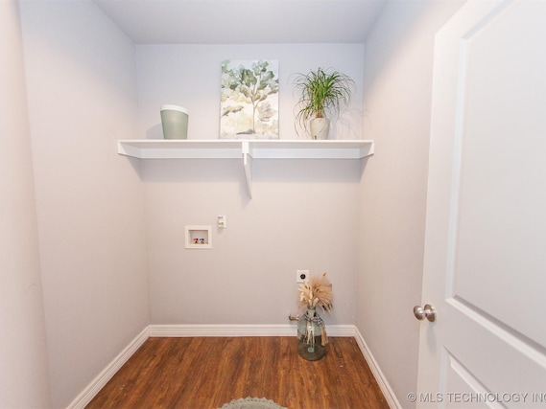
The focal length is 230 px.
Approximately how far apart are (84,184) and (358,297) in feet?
6.69

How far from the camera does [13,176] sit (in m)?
0.94

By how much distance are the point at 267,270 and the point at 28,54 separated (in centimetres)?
184

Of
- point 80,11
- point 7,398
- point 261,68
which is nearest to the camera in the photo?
point 7,398

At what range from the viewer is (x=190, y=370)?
1584 mm

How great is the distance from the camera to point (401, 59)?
121 cm

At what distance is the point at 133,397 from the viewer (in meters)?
1.39

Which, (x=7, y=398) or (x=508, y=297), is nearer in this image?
(x=508, y=297)

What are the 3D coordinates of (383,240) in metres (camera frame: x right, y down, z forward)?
(0.68, 0.23, 1.42)

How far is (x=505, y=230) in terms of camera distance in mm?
543

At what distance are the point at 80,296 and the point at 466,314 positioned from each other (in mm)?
1787

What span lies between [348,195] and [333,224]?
0.26 meters

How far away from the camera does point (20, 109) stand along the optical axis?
0.99 m

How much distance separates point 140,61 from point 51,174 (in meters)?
1.17

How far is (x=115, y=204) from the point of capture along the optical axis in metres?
1.59

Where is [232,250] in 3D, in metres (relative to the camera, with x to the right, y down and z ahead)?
(-0.33, 0.38, 1.90)

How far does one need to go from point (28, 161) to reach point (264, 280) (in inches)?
61.8

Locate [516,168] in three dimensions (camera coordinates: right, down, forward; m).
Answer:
(0.55, -0.08, 0.51)

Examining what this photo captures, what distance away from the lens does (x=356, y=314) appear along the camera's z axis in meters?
1.89

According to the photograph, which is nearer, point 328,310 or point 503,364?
point 503,364

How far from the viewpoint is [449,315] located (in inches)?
28.3

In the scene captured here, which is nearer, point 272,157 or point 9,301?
point 9,301

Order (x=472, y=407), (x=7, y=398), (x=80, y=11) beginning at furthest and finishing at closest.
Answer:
(x=80, y=11) → (x=7, y=398) → (x=472, y=407)
